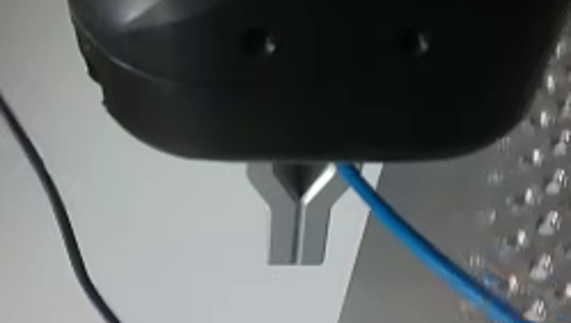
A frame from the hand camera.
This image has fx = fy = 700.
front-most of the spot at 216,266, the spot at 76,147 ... the spot at 216,266
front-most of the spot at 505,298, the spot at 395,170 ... the spot at 505,298
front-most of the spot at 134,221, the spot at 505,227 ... the spot at 505,227
